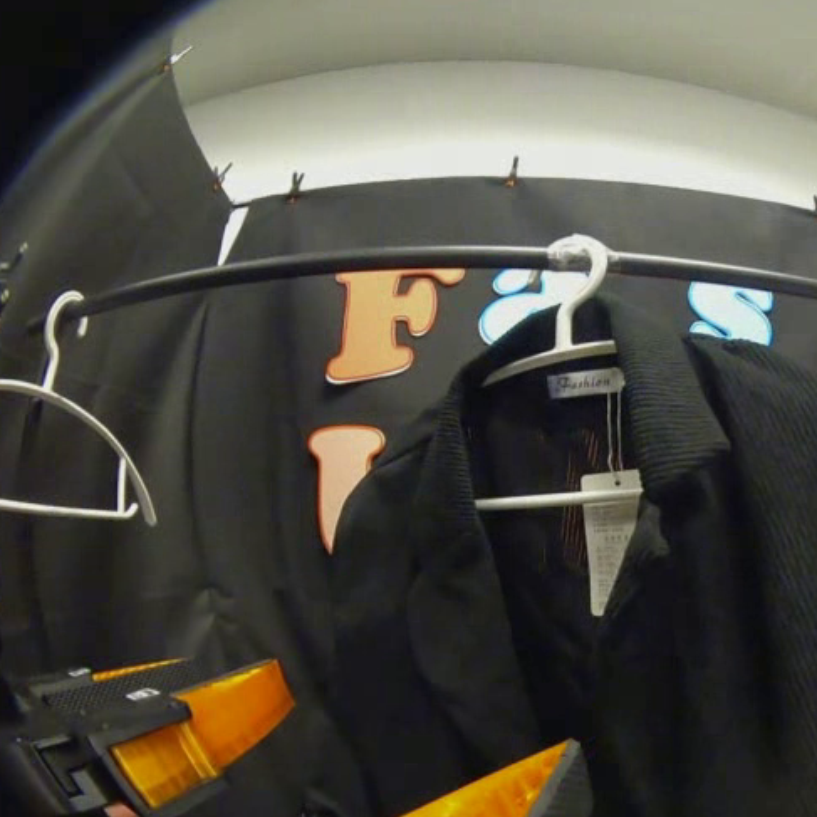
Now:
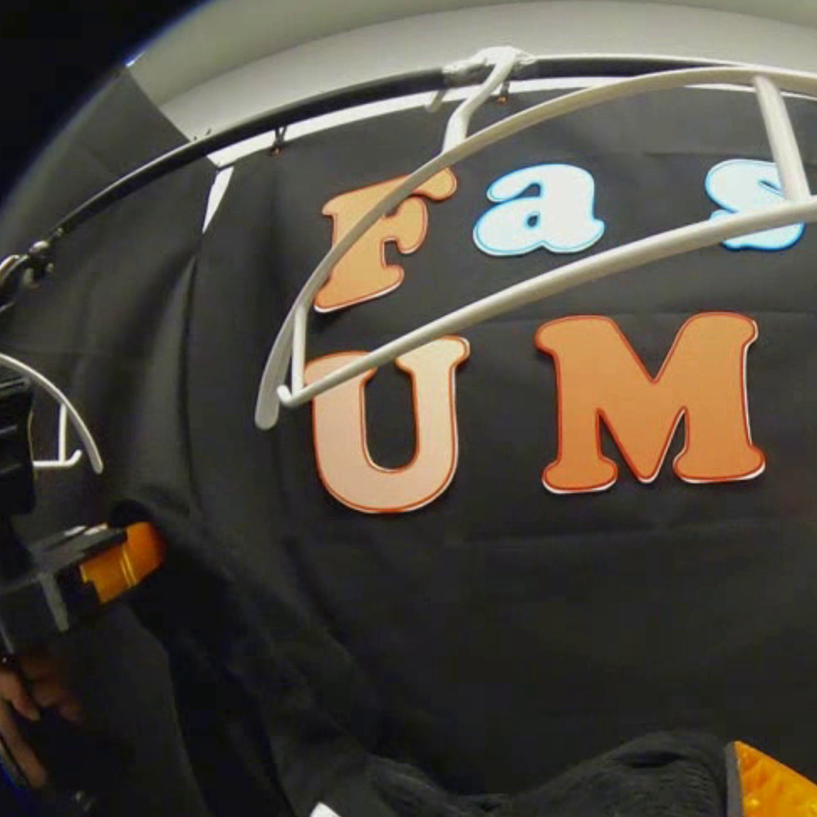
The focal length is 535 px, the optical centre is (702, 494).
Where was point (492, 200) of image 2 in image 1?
[497, 292]
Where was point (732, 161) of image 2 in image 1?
[712, 277]
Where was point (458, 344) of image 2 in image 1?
hidden
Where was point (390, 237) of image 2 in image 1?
[401, 316]
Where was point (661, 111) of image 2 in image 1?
[653, 214]
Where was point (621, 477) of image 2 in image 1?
hidden
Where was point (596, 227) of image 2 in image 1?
hidden
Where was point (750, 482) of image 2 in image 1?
hidden
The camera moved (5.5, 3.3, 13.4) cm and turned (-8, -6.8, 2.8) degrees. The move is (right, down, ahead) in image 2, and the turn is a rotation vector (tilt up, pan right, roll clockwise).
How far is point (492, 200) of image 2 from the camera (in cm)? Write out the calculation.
Match in image 1: (497, 292)
Lens distortion: too large to triangulate
Depth by eye ≈ 78.6 cm
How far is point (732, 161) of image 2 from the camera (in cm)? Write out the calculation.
Match in image 1: (712, 277)
Lens distortion: too large to triangulate
Depth by eye ≈ 88.8 cm
